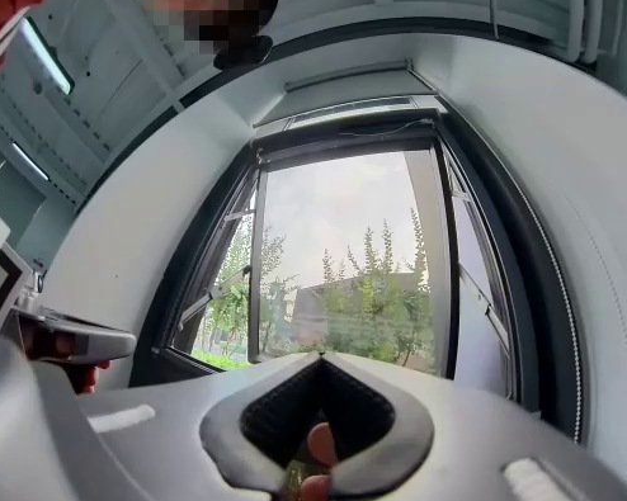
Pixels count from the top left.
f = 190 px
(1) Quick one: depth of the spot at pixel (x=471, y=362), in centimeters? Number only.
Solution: 35.2
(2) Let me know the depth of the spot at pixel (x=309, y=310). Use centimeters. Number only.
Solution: 62.2
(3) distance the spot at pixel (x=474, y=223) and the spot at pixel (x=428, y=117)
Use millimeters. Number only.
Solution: 377
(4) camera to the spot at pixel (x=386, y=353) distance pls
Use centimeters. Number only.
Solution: 51.7
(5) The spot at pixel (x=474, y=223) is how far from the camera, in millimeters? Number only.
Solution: 386
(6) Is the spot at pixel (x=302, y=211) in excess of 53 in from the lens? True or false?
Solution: false
